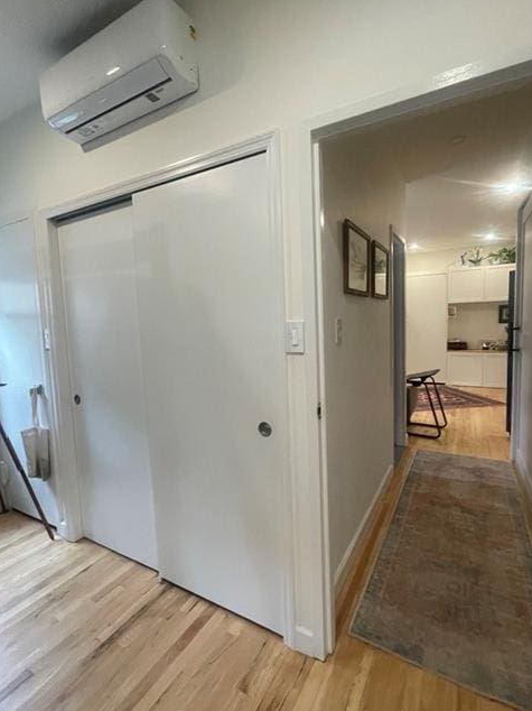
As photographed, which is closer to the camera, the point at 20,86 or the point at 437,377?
the point at 20,86

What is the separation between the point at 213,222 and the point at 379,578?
75.4 inches

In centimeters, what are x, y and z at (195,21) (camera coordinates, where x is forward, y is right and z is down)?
(135, -28, -133)

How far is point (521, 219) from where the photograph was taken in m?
2.86

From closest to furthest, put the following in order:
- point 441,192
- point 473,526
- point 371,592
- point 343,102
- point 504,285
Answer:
point 343,102, point 371,592, point 473,526, point 441,192, point 504,285

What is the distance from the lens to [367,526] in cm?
218

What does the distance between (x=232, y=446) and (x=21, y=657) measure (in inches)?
48.0

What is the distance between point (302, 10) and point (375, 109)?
0.46m

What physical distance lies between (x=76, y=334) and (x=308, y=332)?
4.98ft

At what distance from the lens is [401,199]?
9.71 feet

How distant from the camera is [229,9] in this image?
1.28 meters

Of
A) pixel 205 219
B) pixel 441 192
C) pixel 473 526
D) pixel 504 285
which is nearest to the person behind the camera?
pixel 205 219

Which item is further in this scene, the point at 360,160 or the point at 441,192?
the point at 441,192

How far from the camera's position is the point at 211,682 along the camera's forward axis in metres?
1.31

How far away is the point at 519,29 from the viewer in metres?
0.87

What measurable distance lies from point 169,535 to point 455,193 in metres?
3.81

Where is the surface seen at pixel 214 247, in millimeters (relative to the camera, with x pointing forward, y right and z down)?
(1407, -209, -446)

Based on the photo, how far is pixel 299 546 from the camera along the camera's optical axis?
1.35m

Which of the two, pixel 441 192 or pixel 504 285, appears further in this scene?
pixel 504 285

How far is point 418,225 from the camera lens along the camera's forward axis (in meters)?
4.51

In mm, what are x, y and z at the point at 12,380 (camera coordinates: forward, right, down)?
(2395, -1729, 170)

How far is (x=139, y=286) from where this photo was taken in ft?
5.45

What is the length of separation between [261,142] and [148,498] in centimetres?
179
